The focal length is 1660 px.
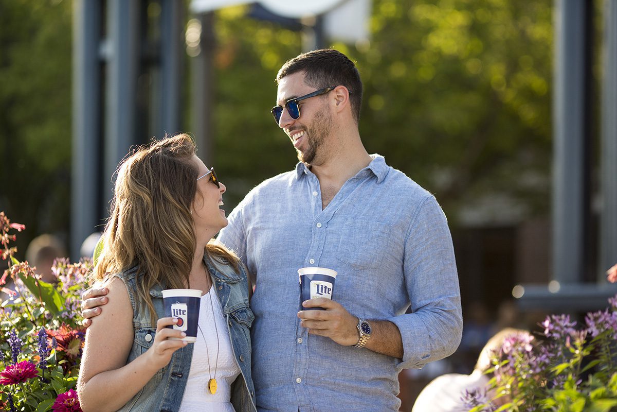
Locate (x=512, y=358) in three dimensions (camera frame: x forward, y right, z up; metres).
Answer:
(6.15, 0.76, -0.57)

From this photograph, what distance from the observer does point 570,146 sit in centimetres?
1212

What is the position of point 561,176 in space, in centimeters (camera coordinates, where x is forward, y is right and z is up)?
(1221, 186, 22)

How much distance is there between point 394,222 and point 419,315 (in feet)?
1.38

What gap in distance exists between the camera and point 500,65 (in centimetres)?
2683

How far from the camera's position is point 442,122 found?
84.0 ft

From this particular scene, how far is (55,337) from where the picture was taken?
6.21 m

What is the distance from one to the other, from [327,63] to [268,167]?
21.7 metres

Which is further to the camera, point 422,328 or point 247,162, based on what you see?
point 247,162

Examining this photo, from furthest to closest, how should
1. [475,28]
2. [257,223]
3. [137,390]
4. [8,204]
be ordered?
[8,204] > [475,28] > [257,223] > [137,390]

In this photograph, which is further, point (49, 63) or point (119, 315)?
point (49, 63)

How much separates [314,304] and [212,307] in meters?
0.64

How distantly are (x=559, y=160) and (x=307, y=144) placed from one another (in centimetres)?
594

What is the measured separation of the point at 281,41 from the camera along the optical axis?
1129 inches

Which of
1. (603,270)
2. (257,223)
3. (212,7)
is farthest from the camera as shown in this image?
(212,7)

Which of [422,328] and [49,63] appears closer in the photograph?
[422,328]

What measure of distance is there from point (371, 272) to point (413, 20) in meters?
21.8

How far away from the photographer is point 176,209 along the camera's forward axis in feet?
19.2

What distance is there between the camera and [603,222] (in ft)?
37.7

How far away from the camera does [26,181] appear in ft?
117

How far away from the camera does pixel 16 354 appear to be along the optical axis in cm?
610

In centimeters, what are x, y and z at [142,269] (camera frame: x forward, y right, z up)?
(570, -57, -22)

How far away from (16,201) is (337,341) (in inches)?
1212
